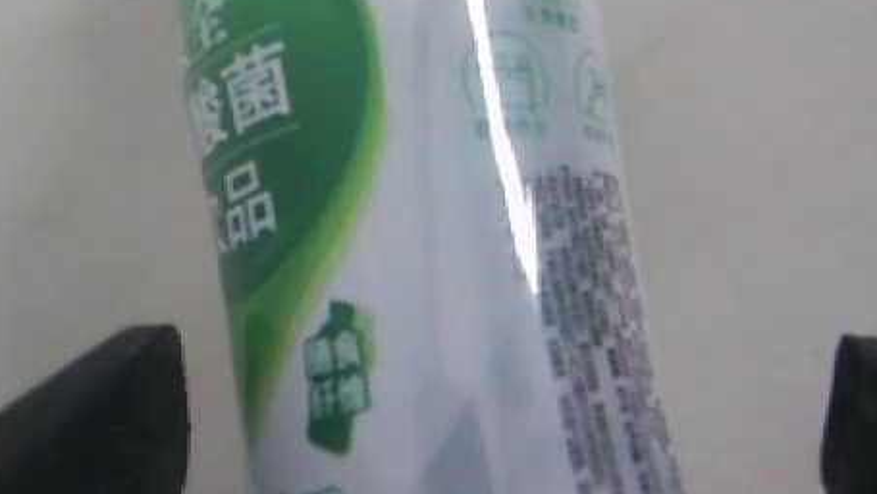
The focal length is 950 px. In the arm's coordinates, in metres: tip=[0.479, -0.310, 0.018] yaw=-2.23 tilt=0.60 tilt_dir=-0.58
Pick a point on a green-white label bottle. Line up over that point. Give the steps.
Green-white label bottle: at (415, 211)
Where the gripper would land: (520, 401)
Offset right in the image ≈ -0.012 m
Offset up in the image ≈ 0.021 m
Image right, in the arm's axes = (cos(yaw), sin(yaw)) = (cos(-2.23), sin(-2.23)) = (-0.612, -0.790)
Image up, in the arm's axes = (-sin(yaw), cos(yaw)) = (0.790, -0.612)
Move = offset right * image right + offset up * image up = -0.012 * (-0.612, -0.790) + 0.021 * (0.790, -0.612) = (0.024, -0.003) m
New position = tip + move = (0.479, -0.310) + (0.024, -0.003) = (0.503, -0.313) m
Distance to move = sqrt(0.024^2 + (-0.003)^2) = 0.024 m
Already lined up (within 0.02 m)? 0.024 >= 0.02, so no
